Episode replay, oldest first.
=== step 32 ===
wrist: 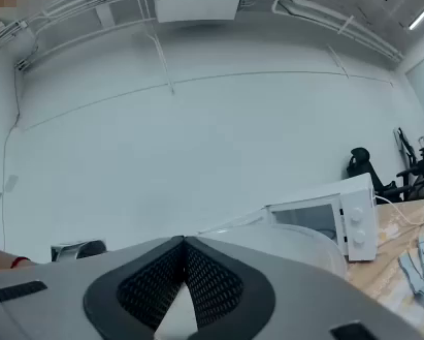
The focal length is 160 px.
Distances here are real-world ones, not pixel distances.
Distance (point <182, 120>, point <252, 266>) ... 49 inches.
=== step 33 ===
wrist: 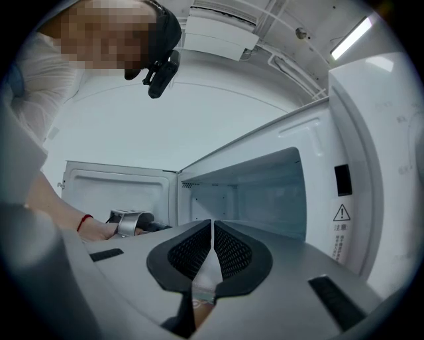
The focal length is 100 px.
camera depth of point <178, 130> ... 31 inches.
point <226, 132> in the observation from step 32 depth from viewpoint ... 50 inches.
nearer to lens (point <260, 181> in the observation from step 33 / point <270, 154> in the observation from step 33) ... Point <270, 154> in the observation from step 33.
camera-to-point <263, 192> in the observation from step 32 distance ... 49 inches.
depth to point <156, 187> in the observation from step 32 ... 42 inches.
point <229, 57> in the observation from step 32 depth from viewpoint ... 57 inches.
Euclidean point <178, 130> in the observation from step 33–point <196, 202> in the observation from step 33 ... 27 inches.
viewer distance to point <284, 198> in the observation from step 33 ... 11 inches.
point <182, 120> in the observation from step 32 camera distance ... 47 inches.
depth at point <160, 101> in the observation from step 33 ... 32 inches.
